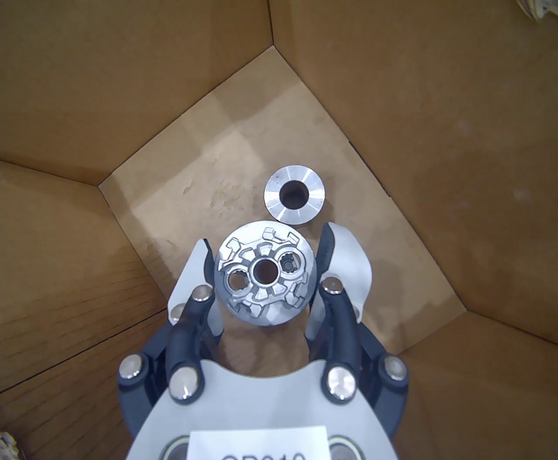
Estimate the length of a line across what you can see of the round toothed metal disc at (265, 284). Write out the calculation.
True span ≈ 5.4 cm
Endpoints: (265, 221), (265, 325)
Span in pixels = 325 - 221 = 104 px
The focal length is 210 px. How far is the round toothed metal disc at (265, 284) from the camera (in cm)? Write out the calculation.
Depth = focal length * true span / span in pixels = 210 * 5.4 / 104 = 10.9 cm
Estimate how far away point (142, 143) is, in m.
0.19
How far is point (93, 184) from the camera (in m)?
0.20
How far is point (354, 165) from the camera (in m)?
0.17
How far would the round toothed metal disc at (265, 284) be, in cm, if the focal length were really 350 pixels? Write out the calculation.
Depth = focal length * true span / span in pixels = 350 * 5.4 / 104 = 18.2 cm
